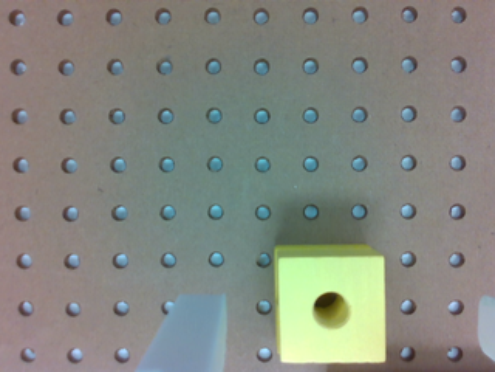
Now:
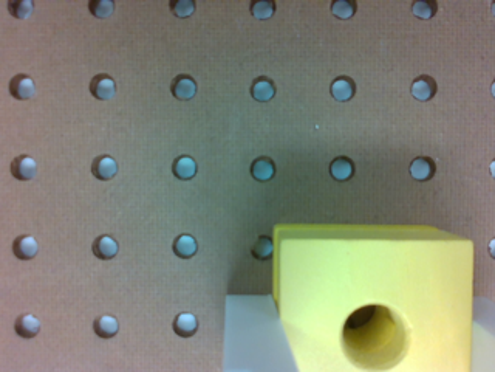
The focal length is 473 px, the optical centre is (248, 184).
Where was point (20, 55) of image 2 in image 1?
[117, 146]
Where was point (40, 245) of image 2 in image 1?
[130, 259]
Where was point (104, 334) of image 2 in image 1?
[167, 312]
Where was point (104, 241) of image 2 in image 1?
[167, 256]
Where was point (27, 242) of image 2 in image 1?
[121, 257]
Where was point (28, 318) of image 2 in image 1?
[122, 303]
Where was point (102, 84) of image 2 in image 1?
[166, 162]
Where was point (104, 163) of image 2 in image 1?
[166, 209]
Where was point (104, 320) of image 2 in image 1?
[167, 303]
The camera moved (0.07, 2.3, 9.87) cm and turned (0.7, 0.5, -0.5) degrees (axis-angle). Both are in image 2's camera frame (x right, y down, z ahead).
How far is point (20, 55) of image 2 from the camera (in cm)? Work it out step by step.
Match in image 1: (117, 146)
Lens distortion: small
Corrected for the turn = (117, 146) rotated by (-0.7, -0.5, 0.5) degrees = (113, 151)
Parallax in y = 151 - 55 = 96 px
Pixels from centre = 151 - 184 = -33 px
Depth = (focal length * move down - pixels from centre * move ahead) / parallax = (473 * 2.3 - (-33) * 9.87) / 96 = (1087.9 - (-325.71)) / 96 = 1413.61 / 96 = 14.7 cm
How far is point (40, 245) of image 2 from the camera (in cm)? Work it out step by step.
Match in image 1: (130, 259)
Lens distortion: small
Corrected for the turn = (130, 259) rotated by (-0.7, -0.5, 0.5) degrees = (125, 264)
Parallax in x = 125 - 40 = 85 px
Pixels from centre = 125 - 248 = -123 px
Depth = (focal length * move right - pixels from centre * move ahead) / parallax = (473 * 0.07 - (-123) * 9.87) / 85 = (33.11 - (-1214.01)) / 85 = 1247.12 / 85 = 14.7 cm
